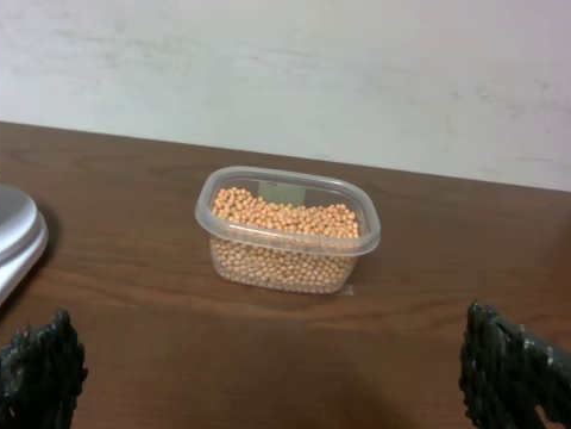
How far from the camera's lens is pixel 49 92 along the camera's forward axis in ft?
1.793

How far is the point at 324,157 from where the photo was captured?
0.623 meters

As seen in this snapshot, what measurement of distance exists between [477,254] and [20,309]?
45.9 centimetres

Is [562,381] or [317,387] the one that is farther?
[317,387]

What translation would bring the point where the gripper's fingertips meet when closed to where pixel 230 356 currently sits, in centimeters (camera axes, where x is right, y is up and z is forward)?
(-3.6, -7.0, 18.8)

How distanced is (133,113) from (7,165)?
18.3cm

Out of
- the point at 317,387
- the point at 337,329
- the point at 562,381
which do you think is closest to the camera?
the point at 562,381

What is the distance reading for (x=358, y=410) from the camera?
26.3 centimetres

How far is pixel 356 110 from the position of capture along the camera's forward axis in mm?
586

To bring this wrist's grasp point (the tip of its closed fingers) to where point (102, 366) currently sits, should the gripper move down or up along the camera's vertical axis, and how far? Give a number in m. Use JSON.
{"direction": "down", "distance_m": 0.071}

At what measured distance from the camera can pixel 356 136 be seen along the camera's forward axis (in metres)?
0.607

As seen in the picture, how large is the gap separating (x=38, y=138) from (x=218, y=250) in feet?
1.321

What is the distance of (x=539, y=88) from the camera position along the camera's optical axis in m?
0.585

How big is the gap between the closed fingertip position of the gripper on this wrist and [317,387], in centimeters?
20.0

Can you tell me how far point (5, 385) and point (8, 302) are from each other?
0.285 meters

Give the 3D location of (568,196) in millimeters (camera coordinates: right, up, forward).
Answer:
(459, 30, 649)

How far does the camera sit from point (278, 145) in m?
0.609

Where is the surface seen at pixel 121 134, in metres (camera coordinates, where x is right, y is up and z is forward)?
(-0.255, 0.125, 0.586)

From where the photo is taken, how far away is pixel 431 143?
2.031 feet

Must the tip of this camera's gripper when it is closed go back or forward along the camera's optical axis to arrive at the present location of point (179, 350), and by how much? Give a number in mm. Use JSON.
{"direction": "forward", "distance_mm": 185}

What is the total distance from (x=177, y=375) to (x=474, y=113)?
559mm

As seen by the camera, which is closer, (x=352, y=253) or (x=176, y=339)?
(x=176, y=339)

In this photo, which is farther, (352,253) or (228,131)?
(228,131)

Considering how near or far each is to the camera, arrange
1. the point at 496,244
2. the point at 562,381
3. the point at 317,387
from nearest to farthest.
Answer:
the point at 562,381
the point at 317,387
the point at 496,244

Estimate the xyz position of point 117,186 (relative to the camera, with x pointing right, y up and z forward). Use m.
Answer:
(-0.207, 0.034, 0.463)

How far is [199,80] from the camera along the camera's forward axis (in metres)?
0.552

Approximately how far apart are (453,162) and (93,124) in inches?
22.55
